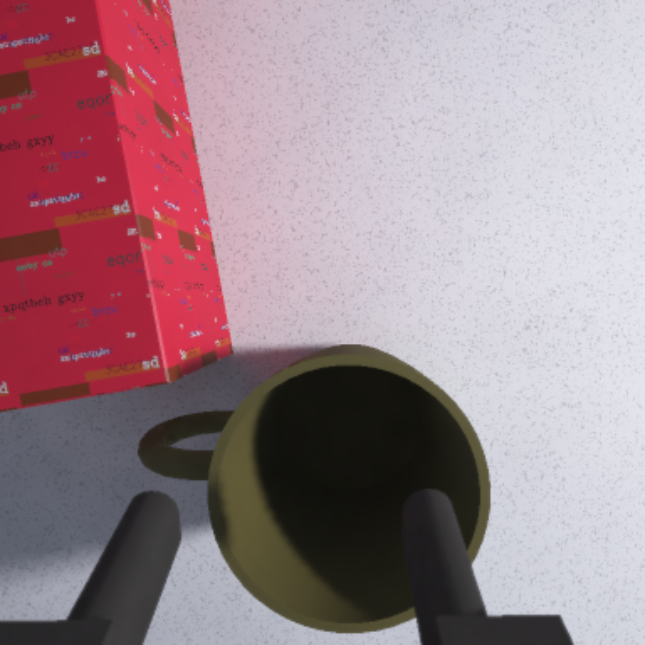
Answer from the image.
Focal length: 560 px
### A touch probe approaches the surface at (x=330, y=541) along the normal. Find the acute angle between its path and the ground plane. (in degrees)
3

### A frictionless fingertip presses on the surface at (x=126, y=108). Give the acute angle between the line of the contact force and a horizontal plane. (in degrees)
0

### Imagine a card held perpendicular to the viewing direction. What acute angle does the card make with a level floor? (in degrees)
4

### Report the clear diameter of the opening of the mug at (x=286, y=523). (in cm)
8.0

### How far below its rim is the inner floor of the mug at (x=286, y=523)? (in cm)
10.4

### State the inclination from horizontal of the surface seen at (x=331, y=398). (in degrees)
0

